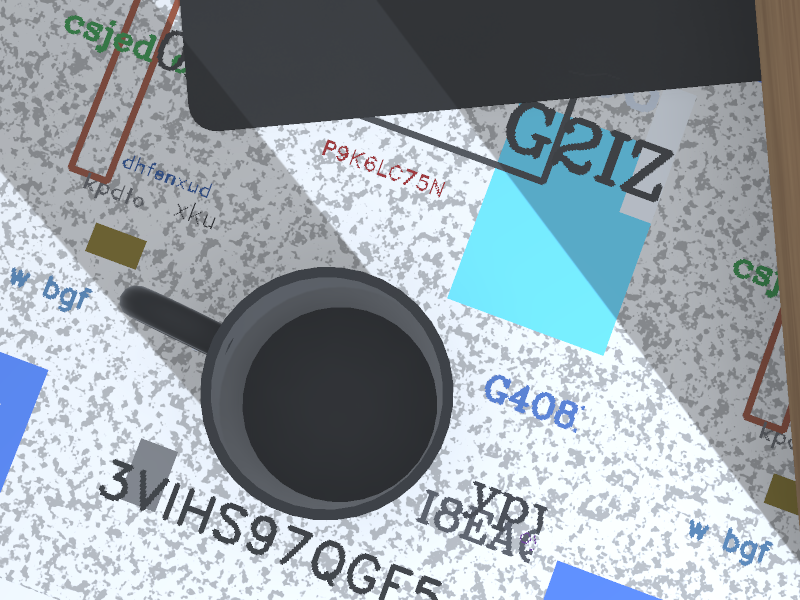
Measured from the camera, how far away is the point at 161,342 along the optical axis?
0.553 meters

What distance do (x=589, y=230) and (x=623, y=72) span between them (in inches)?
2.21

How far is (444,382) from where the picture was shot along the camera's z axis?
459 millimetres

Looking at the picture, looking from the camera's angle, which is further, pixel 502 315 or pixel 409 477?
pixel 502 315

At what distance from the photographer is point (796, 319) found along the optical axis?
53.3 centimetres

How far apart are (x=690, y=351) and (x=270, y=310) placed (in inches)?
5.88

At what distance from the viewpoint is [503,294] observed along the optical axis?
0.555 m

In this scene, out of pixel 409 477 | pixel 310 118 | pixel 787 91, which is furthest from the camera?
pixel 310 118

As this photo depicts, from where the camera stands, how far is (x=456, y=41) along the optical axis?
0.563 metres

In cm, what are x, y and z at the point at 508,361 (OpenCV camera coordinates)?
(3.7, 2.1, 55.2)

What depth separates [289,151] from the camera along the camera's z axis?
560mm

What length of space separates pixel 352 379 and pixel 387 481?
36 millimetres

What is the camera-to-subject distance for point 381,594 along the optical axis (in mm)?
545

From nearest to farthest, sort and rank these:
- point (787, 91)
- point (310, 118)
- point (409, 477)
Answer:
1. point (409, 477)
2. point (787, 91)
3. point (310, 118)

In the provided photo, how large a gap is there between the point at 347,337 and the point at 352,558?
0.074 meters

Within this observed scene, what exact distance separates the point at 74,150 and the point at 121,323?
0.062 meters

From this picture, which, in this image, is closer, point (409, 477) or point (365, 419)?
point (409, 477)

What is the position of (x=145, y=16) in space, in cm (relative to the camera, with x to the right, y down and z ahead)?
(-8.8, -9.8, 56.5)

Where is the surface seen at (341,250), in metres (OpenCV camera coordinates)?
(-0.020, -0.017, 0.556)

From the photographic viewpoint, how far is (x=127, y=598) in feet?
1.788

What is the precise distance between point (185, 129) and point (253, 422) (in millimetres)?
104

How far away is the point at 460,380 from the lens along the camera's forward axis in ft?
1.810
